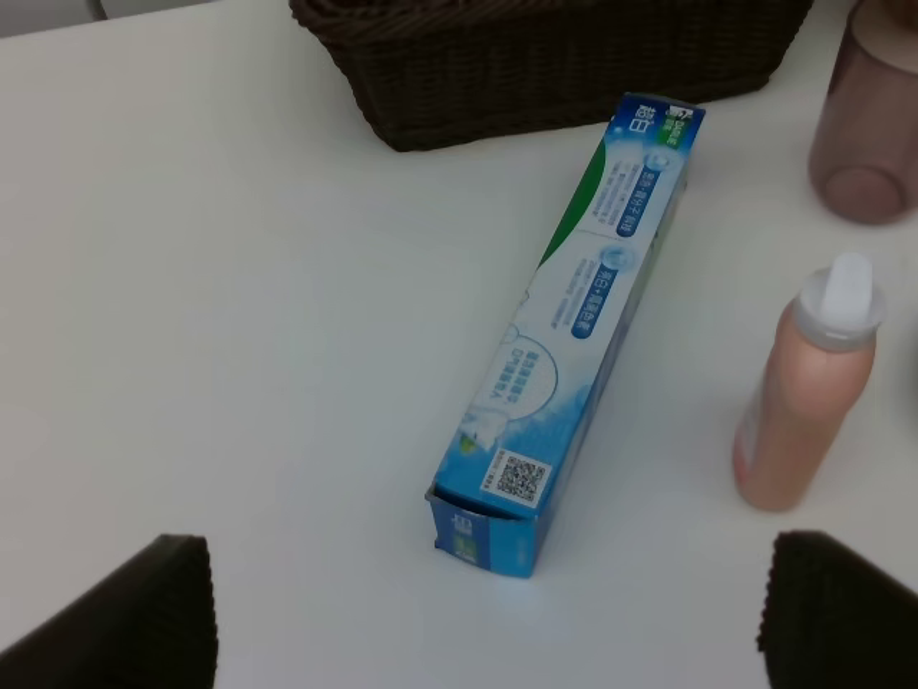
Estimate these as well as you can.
Relative to the gripper, how far over to the left or right is the toothpaste box near (574, 338)?
Answer:
1.6 inches to the right, roughly.
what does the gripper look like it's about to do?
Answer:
probably pick up the box
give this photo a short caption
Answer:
toothpaste box and bottles on a white table
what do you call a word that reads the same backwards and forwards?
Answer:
it's called a palindrome, like 'level'.
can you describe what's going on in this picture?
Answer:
a blue and white darlie toothpaste box lies on a pale tabletop between two dark gripper fingers. to its right is a pinkish bottle with a white cap, with a reddish-brown container behind it. a dark woven basket sits at the back.
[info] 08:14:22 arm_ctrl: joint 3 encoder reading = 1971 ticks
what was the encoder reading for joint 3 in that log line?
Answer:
1971 ticks
